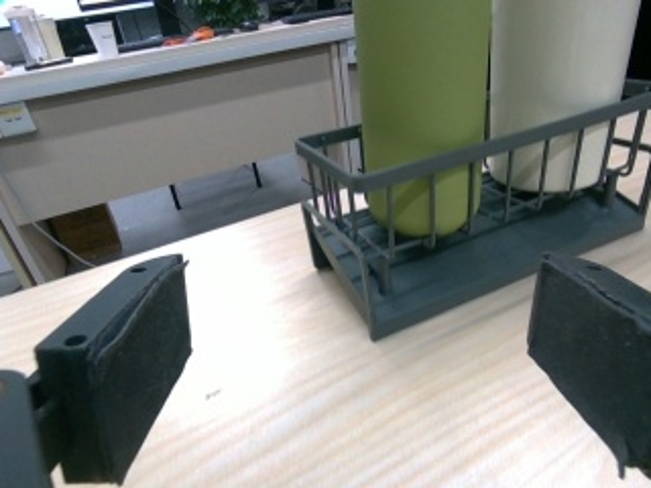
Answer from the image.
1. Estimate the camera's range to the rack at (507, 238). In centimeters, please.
around 30.3 centimeters
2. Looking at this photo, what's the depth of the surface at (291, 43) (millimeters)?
around 1469 millimeters
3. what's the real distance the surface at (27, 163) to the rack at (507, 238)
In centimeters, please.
around 145.4 centimeters
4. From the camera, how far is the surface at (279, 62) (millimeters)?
around 1505 millimeters
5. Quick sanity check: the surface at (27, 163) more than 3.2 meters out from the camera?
no
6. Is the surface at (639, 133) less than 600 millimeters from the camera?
yes
